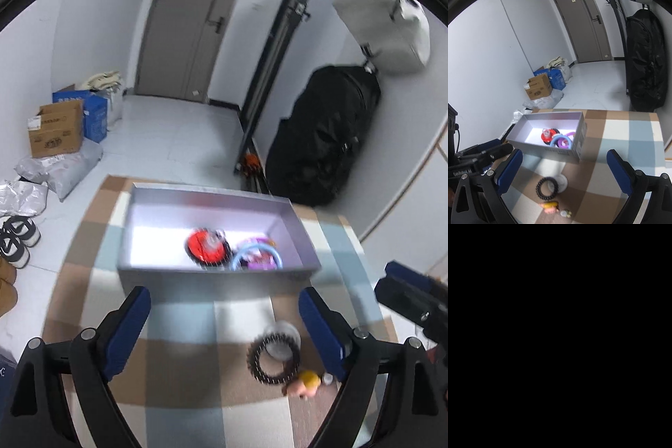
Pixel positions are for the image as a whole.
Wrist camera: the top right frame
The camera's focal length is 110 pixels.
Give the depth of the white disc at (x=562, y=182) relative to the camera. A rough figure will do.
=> 7 in, roughly.
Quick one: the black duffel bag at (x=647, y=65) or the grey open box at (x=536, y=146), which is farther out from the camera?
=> The farther one is the black duffel bag.
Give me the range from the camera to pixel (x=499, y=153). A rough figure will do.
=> It's roughly 5 in from the lens.
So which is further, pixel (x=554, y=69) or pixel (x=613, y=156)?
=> Pixel (x=554, y=69) lies farther out.
